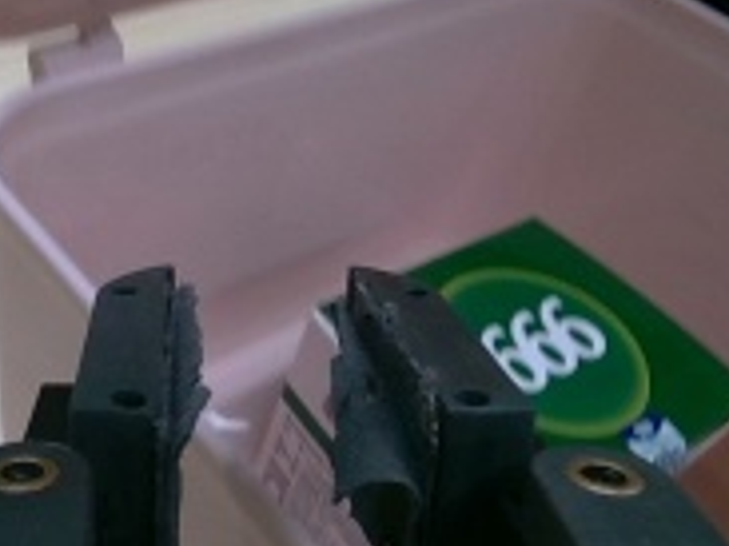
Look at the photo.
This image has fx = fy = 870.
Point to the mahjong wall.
Mahjong wall not found.
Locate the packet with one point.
[555, 352]
